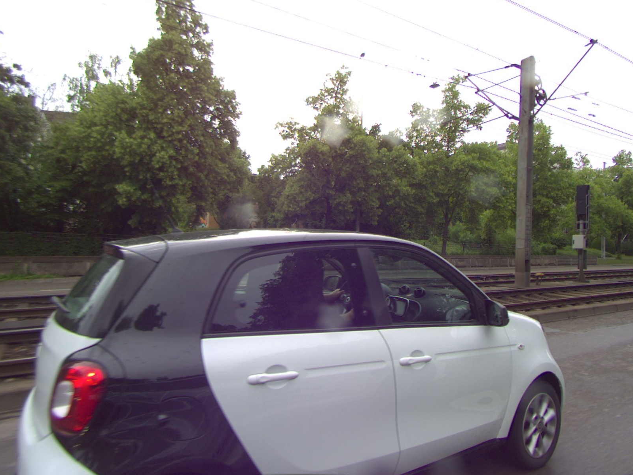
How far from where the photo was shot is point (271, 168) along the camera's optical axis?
25.1 metres

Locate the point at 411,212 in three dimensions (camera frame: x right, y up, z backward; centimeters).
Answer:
(663, 167, -2752)

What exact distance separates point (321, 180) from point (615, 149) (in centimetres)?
3994

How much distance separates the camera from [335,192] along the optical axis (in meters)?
22.8

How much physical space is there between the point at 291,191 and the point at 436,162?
11.6 meters

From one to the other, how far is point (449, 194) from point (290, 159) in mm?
13483

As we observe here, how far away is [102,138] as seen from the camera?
17.3m

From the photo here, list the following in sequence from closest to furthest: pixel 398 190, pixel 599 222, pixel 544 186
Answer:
pixel 398 190 → pixel 544 186 → pixel 599 222

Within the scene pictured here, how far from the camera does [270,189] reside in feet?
81.5

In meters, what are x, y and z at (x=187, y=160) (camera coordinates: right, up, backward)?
(-5.79, 3.32, -17.31)

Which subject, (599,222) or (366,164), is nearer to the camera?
(366,164)

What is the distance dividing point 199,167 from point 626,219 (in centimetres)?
4009

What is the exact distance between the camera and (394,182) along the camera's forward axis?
2681 cm

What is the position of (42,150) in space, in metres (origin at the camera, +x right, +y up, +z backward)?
(-14.69, 4.48, -20.41)

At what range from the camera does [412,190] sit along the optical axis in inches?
1070

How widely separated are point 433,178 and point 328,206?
27.5 ft

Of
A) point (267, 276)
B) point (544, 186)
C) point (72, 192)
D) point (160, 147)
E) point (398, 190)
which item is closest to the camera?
point (267, 276)

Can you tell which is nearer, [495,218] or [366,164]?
[366,164]

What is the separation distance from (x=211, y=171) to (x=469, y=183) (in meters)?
16.5

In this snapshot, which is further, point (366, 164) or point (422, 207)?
point (422, 207)

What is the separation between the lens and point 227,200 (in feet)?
83.3

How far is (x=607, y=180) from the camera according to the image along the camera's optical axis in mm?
44156

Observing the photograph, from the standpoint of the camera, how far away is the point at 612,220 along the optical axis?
37922 millimetres
